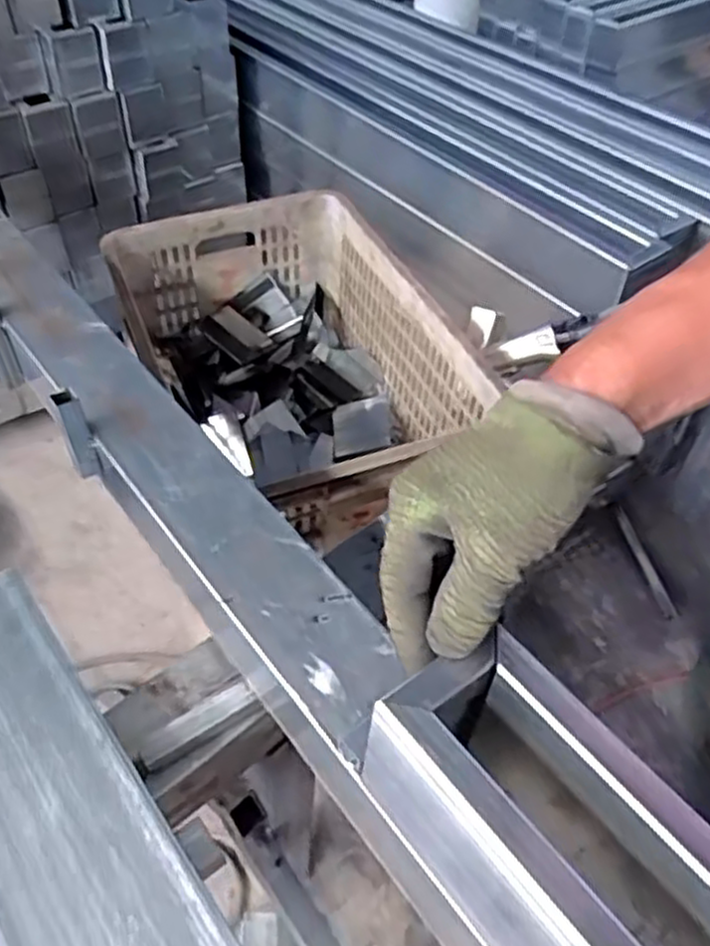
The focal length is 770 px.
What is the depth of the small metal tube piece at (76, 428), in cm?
63.6
